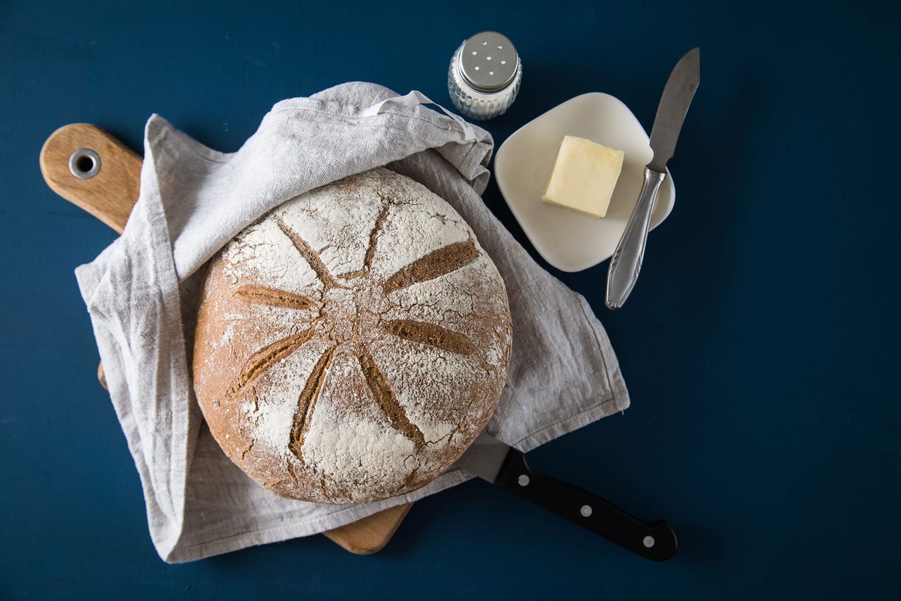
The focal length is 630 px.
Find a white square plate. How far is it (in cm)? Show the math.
Pixel: (538, 162)
Edges: (554, 265), (599, 92)
Span in pixels = √((599 - 554)² + (265 - 92)²) = 179 px
Physical span ≈ 14.2 cm
Distance from the camera = focal length · physical span / span in pixels = 630 · 14.2 / 179 = 50.0 cm
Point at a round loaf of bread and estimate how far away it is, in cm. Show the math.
Pixel: (350, 342)
Edges: (259, 482), (442, 201)
Span in pixels = √((442 - 259)² + (482 - 201)²) = 335 px
Physical span ≈ 20.8 cm
Distance from the camera = focal length · physical span / span in pixels = 630 · 20.8 / 335 = 39.1 cm
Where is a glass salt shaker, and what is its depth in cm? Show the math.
Pixel: (484, 76)
Edges: (473, 119), (496, 32)
Span in pixels = √((496 - 473)² + (119 - 32)²) = 90 px
Physical span ≈ 6.7 cm
Distance from the camera = focal length · physical span / span in pixels = 630 · 6.7 / 90 = 46.9 cm
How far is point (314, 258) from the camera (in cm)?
39.2
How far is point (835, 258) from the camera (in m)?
0.540
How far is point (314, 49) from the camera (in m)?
0.534
